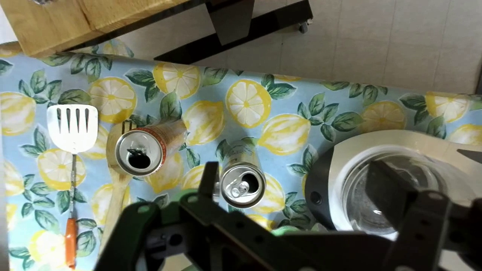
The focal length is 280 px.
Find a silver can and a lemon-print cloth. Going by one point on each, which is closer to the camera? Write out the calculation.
Silver can: pixel (148, 143), depth ≈ 31.5 cm
Lemon-print cloth: pixel (292, 115), depth ≈ 46.6 cm
Compare the depths: 31.5 < 46.6
Closer to the camera: silver can
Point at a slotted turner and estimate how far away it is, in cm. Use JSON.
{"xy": [72, 119], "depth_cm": 43.5}
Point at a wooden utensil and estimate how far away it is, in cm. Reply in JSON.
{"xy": [121, 179], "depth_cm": 47.0}
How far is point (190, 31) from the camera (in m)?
1.152
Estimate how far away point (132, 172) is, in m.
0.320
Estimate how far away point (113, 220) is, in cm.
48.8
